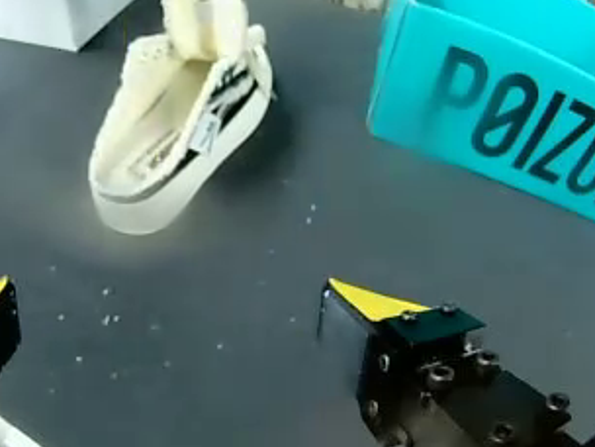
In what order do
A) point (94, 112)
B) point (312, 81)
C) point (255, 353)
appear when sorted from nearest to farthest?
point (255, 353)
point (94, 112)
point (312, 81)

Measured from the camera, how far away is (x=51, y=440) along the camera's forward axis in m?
0.219

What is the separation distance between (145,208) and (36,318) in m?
0.123

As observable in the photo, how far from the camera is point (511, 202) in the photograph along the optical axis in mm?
414

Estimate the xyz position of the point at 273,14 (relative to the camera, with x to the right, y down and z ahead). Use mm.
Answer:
(-24, -301, 551)

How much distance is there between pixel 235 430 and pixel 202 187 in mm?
208

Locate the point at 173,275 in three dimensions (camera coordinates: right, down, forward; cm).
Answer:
(-9.3, 4.1, 30.8)

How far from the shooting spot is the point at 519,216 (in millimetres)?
406

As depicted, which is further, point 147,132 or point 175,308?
point 147,132

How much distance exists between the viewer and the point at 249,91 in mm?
372

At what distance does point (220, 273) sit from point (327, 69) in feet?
0.992

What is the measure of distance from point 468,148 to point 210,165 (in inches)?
10.49

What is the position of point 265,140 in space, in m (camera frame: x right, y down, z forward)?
(-0.031, -0.082, 0.403)

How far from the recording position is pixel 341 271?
0.337 m

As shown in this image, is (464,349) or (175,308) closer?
(464,349)

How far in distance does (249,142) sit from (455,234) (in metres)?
0.222

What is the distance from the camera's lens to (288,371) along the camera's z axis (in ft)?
0.935

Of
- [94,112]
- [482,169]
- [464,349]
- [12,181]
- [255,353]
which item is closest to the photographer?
[464,349]

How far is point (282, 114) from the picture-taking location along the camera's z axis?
16.88 inches

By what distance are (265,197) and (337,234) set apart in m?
0.072

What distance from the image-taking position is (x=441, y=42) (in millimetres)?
327

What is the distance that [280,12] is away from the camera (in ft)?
1.835

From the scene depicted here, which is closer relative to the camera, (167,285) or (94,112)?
(167,285)
